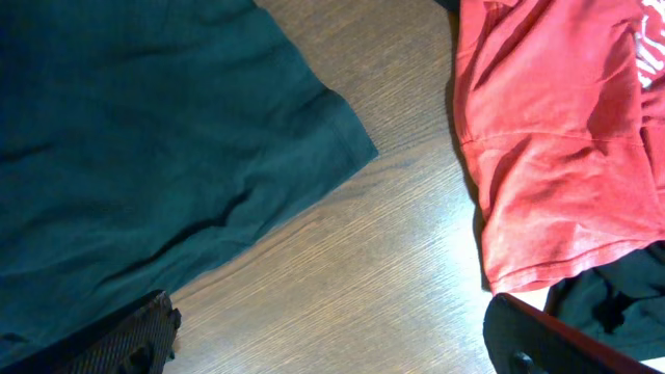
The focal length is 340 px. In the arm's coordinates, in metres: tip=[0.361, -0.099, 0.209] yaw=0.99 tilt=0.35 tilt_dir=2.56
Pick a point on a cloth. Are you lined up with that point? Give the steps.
Cloth: at (559, 121)
Going straight down, the gripper lands at: (330, 204)
Gap right in the image ≈ 0.199 m
Gap up in the image ≈ 0.077 m
Image right, in the arm's axes = (cos(yaw), sin(yaw)) = (cos(0.99), sin(0.99)) = (0.549, 0.836)
Image up, in the arm's axes = (-sin(yaw), cos(yaw)) = (-0.836, 0.549)
Move = gap right × image right + gap up × image up = 0.199 × (0.549, 0.836) + 0.077 × (-0.836, 0.549) = (0.045, 0.209) m
New position = tip + move = (0.361, -0.099) + (0.045, 0.209) = (0.406, 0.110) m
Distance to move = √(0.045² + 0.209²) = 0.214 m
Lined up (within 0.02 m)? 0.214 ≥ 0.02, so no
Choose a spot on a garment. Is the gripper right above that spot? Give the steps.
Garment: at (181, 136)
Going straight down, the gripper lands at: (330, 204)
Gap right in the image ≈ -0.137 m
Gap up in the image ≈ 0.062 m
Image right, in the arm's axes = (cos(yaw), sin(yaw)) = (cos(0.99), sin(0.99)) = (0.549, 0.836)
Image up, in the arm's axes = (-sin(yaw), cos(yaw)) = (-0.836, 0.549)
Move = gap right × image right + gap up × image up = -0.137 × (0.549, 0.836) + 0.062 × (-0.836, 0.549) = (-0.127, -0.080) m
New position = tip + move = (0.361, -0.099) + (-0.127, -0.080) = (0.234, -0.179) m
Distance to move = √((-0.127)² + (-0.080)²) = 0.150 m
Lined up (within 0.02 m)? 0.150 ≥ 0.02, so no
